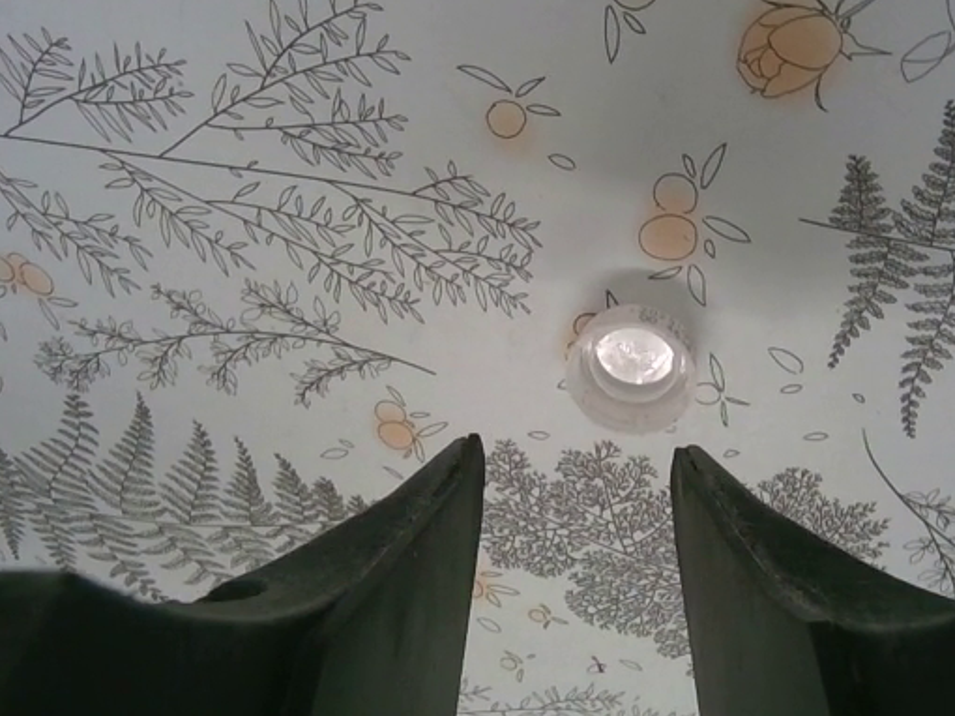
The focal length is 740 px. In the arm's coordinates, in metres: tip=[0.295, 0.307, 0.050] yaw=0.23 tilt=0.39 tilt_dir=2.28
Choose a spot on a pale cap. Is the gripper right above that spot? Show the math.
Pale cap: pixel (630, 364)
Spot straight below the gripper: (605, 364)
Error right in the picture ≈ 0.006 m
Error up in the picture ≈ 0.001 m
Picture right, in the arm's axes = (cos(yaw), sin(yaw)) = (cos(0.23), sin(0.23)) = (0.974, 0.228)
Picture up, in the arm's axes = (-sin(yaw), cos(yaw)) = (-0.228, 0.974)
Move = error right × picture right + error up × picture up = 0.006 × (0.974, 0.228) + 0.001 × (-0.228, 0.974) = (0.006, 0.002) m
Goal = tip + move = (0.295, 0.307) + (0.006, 0.002) = (0.301, 0.309) m
Length of the move = √(0.006² + 0.002²) = 0.006 m
Lined up (within 0.02 m)? 0.006 < 0.02, so yes
